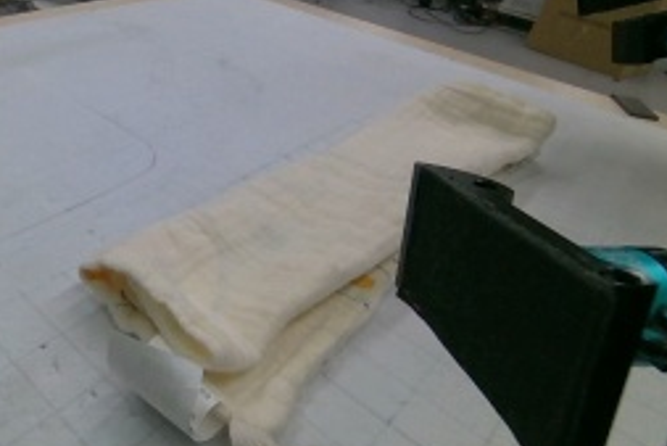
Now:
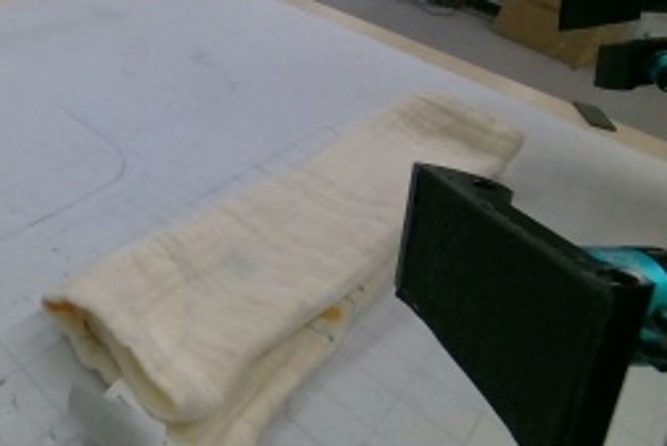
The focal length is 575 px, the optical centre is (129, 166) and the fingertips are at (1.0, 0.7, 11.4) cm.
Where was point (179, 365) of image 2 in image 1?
[214, 322]
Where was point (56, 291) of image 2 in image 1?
[93, 259]
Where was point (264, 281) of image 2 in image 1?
[296, 250]
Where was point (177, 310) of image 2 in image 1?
[211, 278]
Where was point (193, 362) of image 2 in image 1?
[228, 323]
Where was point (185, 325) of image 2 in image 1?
[219, 292]
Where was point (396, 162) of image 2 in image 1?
[425, 145]
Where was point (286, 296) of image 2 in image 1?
[318, 263]
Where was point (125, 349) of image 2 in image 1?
[160, 305]
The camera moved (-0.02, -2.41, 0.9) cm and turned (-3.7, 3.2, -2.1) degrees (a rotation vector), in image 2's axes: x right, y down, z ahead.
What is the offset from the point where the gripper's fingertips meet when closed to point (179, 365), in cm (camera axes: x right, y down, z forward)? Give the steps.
In image 1: (214, 322)
Lens distortion: small
With the camera's turn undone = (214, 322) rotated by (3.7, -3.2, 2.1) degrees = (175, 284)
Parallax in y = 284 − 365 = -81 px
Pixels from centre = 284 − 166 = 118 px
Depth = (focal length × move down − pixels from centre × move ahead) / parallax = (575 × (-2.41) − 118 × 0.9) / (-81) = (-1385.75 − 106.2) / (-81) = -1491.95 / (-81) = 18.4 cm
Right of the camera = (x − centre x) × depth / focal length = (179 − 129) × 18.4 / 575 = 1.6 cm
Down from the camera = (y − centre y) × depth / focal length = (365 − 166) × 18.4 / 575 = 6.4 cm
From the fingertips = (right, down, depth) − fingertips = (1.6, 6.4, 18.4) − (1.0, 0.7, 11.4) = (0.6, 5.7, 7.0) cm
Between the fingers? no
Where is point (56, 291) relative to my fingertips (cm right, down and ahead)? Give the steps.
In image 1: (93, 259)
Lens distortion: small
With the camera's turn undone = (93, 259) rotated by (3.7, -3.2, 2.1) degrees = (58, 220)
Parallax in y = 220 − 291 = -71 px
Pixels from centre = 220 − 166 = 54 px
Depth = (focal length × move down − pixels from centre × move ahead) / parallax = (575 × (-2.41) − 54 × 0.9) / (-71) = (-1385.75 − 48.6) / (-71) = -1434.35 / (-71) = 20.2 cm
Right of the camera = (x − centre x) × depth / focal length = (56 − 129) × 20.2 / 575 = -2.6 cm
Down from the camera = (y − centre y) × depth / focal length = (291 − 166) × 20.2 / 575 = 4.4 cm
From the fingertips = (right, down, depth) − fingertips = (-2.6, 4.4, 20.2) − (1.0, 0.7, 11.4) = (-3.6, 3.7, 8.8) cm
Between the fingers? no
